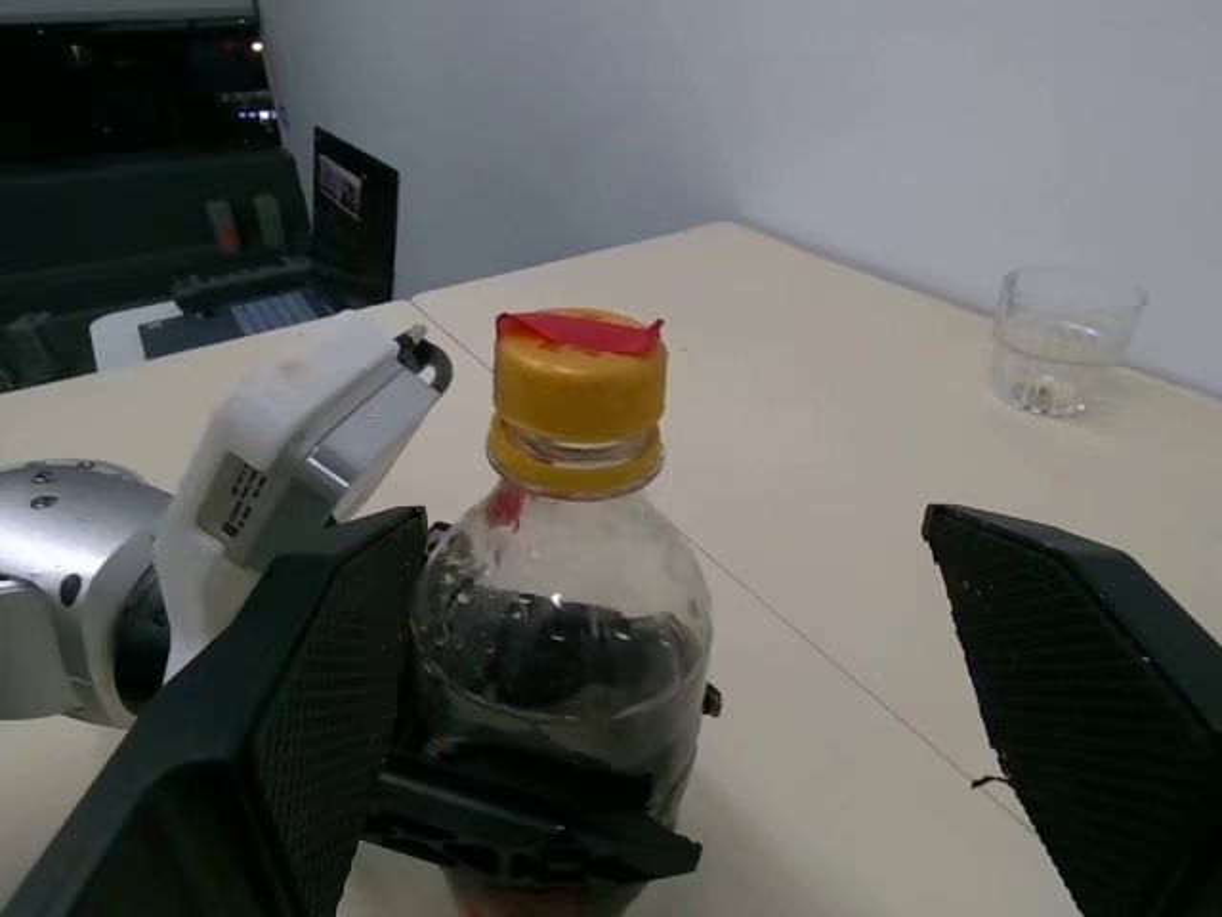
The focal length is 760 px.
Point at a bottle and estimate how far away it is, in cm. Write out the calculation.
Pixel: (562, 625)
Opposite edges: (534, 750), (660, 323)
Span in the image = √((660 - 534)² + (750 - 323)²) = 445 px
Real span ≈ 7.6 cm
Distance = focal length × real span / span in the image = 760 × 7.6 / 445 = 13.0 cm
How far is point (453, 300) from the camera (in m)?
0.689
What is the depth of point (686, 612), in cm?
14.0
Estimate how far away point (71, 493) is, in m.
0.187
